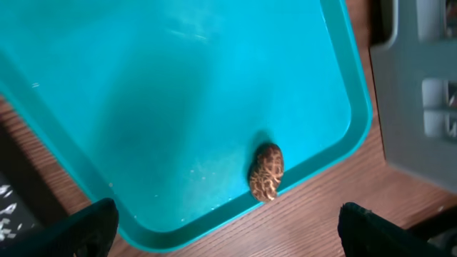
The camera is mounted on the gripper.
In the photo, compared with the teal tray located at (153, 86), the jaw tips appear lower.
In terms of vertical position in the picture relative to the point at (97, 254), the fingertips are further up.
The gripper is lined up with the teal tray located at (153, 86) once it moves 0.071 meters left and 0.012 meters up.
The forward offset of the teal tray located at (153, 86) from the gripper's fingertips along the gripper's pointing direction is 0.143 meters.
